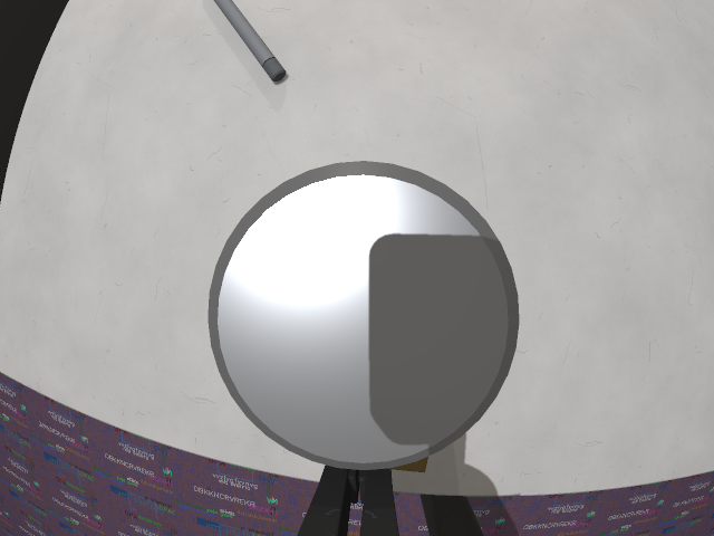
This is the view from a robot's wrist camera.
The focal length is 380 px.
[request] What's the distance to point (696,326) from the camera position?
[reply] about 0.185m
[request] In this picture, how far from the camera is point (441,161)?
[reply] about 0.193m
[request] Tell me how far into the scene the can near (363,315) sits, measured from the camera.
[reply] about 0.072m
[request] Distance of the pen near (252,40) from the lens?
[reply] about 0.188m
